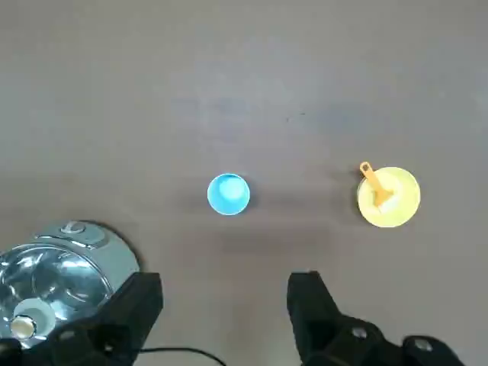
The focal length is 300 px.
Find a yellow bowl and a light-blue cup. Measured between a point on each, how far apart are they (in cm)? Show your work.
Yellow bowl: at (400, 207), depth ≈ 58.8 cm
Light-blue cup: at (227, 194), depth ≈ 60.3 cm
Difference in the image plane ≈ 34.9 cm
Depth difference = 60.3 - 58.8 = 1.5 cm
Distance = sqrt(difference in the image plane^2 + depth difference^2) = sqrt(34.9^2 + 1.5^2) = 34.9 cm
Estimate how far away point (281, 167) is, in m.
0.603
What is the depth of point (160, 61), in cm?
57.7
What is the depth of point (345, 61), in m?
0.568
